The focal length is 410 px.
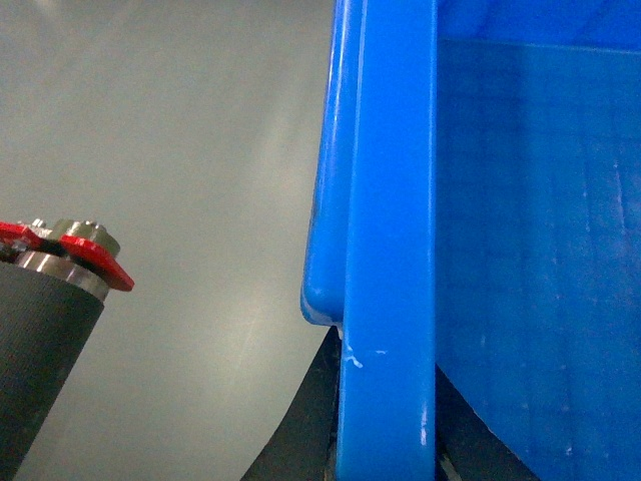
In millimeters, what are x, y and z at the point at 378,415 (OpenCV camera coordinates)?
(7, 26, 62)

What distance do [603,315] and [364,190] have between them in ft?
0.70

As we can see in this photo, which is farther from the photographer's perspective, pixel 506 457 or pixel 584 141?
pixel 584 141

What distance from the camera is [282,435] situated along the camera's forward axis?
0.202 ft

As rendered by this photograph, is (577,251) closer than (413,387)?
No

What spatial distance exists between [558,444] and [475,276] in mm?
94

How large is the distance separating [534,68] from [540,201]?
0.09 metres

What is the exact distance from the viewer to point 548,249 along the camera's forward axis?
231 millimetres

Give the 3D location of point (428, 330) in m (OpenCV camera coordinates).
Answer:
(0.016, 0.013, 0.064)

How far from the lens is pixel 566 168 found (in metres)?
0.24

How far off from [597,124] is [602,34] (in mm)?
57

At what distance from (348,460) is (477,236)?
195 millimetres

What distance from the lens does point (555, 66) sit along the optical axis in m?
0.26

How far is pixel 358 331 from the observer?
0.06m

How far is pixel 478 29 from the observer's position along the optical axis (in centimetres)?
25.5

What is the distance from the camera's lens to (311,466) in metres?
0.06

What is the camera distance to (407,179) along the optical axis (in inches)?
2.70

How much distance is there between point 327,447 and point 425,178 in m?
0.05

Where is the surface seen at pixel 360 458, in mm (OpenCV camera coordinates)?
(5, 32, 61)

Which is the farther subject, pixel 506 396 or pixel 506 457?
pixel 506 396

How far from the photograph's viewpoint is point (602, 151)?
247mm
